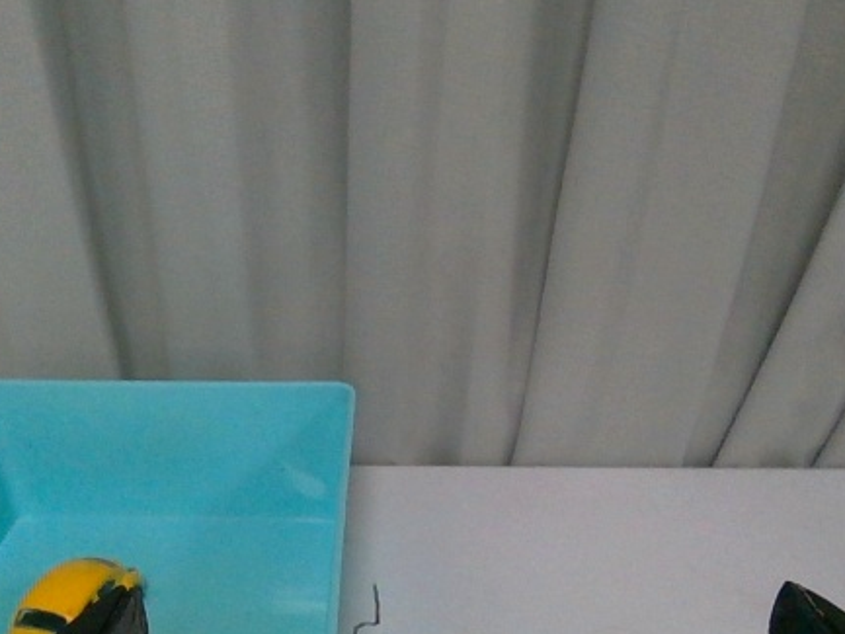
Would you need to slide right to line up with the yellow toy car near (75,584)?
Nope.

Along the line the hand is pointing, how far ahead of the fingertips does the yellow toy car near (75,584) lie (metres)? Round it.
Approximately 0.23 metres.

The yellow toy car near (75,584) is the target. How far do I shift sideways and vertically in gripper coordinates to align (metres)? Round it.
Left 0.17 metres and down 0.20 metres.

